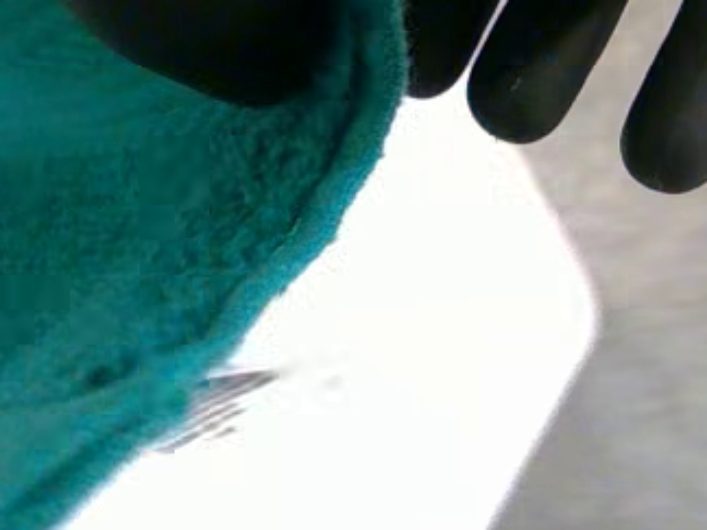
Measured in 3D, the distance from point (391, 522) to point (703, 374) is 39.6 cm.
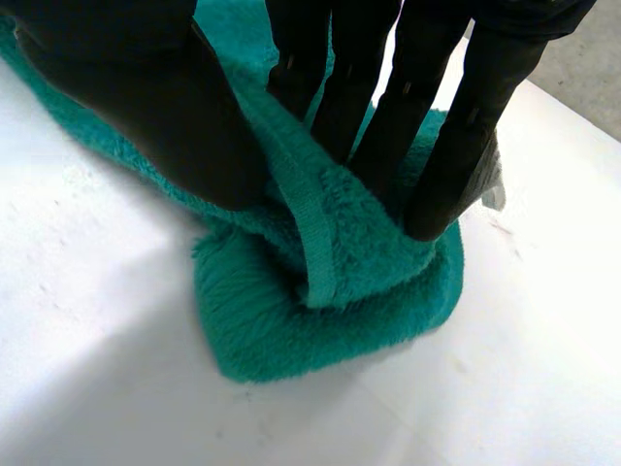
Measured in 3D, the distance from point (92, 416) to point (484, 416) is 14.3 cm.
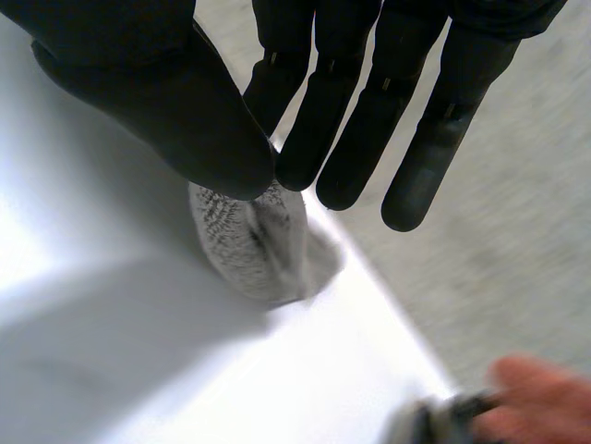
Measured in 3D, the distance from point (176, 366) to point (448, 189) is 48.8 cm.
